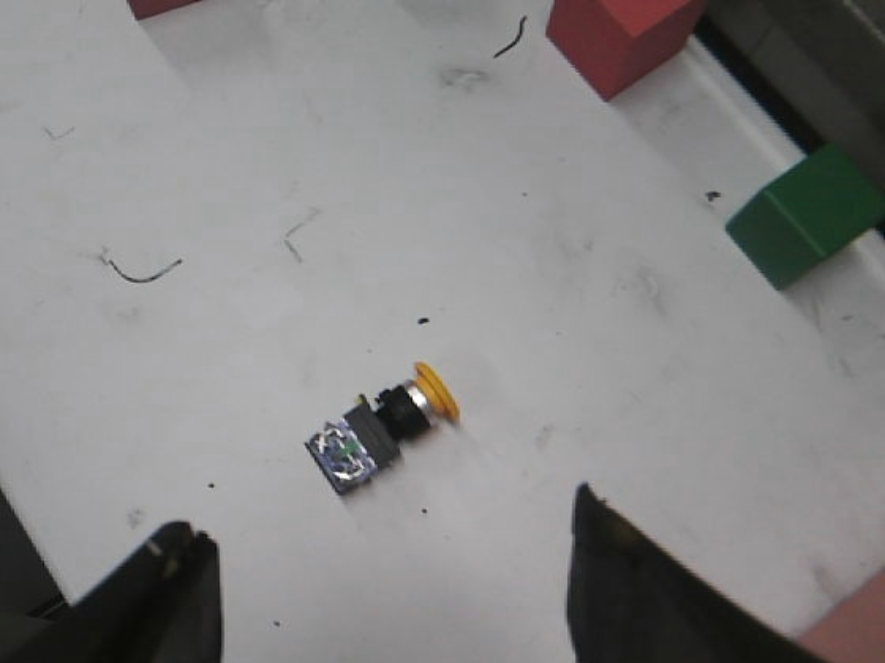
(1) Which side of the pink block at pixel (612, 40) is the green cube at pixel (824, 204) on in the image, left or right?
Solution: right
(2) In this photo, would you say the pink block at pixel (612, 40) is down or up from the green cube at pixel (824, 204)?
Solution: up
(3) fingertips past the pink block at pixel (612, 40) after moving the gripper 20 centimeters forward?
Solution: nope
